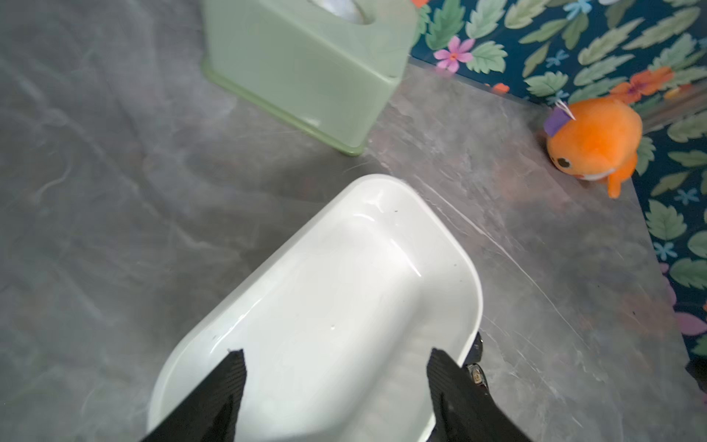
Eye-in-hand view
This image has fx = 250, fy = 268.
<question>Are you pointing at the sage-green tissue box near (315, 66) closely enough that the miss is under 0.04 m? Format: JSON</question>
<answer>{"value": false}</answer>
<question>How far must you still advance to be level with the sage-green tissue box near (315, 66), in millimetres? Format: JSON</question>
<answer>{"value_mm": 182}</answer>
